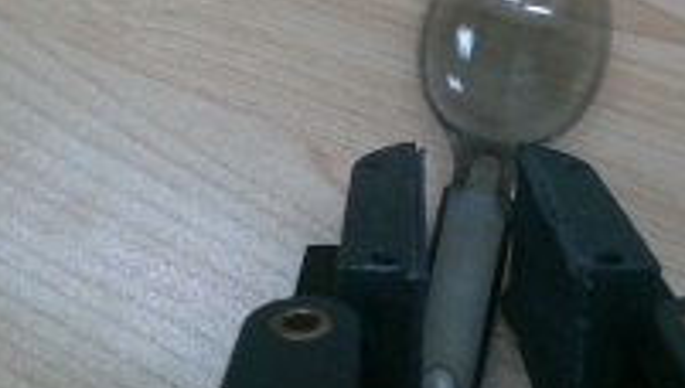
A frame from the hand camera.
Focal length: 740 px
The surface at (526, 331) has a depth from the camera of 3.4 inches.
The camera is separated from the surface at (587, 328) by 2.8 inches.
Of the surface at (638, 188) and the surface at (444, 382), the more remote from the camera is the surface at (638, 188).
